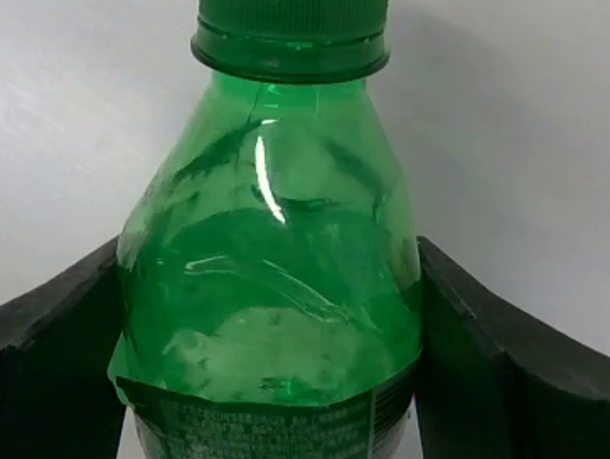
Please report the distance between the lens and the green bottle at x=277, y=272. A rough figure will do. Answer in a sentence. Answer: The green bottle at x=277, y=272 has a depth from the camera of 103 mm.
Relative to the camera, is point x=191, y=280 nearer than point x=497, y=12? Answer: yes
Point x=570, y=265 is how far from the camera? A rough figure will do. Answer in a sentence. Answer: The distance between the camera and point x=570, y=265 comes out to 232 mm.
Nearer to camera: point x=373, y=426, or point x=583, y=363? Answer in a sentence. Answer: Checking point x=373, y=426 against point x=583, y=363, the one with less depth is point x=583, y=363.
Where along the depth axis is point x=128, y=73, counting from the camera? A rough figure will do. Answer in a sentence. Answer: Along the camera's viewing axis, point x=128, y=73 is 206 mm out.
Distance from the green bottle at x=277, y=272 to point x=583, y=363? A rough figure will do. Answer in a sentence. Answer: The vector from point x=583, y=363 to the green bottle at x=277, y=272 has a length of 45 mm.
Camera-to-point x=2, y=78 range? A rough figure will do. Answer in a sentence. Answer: Point x=2, y=78 sits 207 mm from the camera.
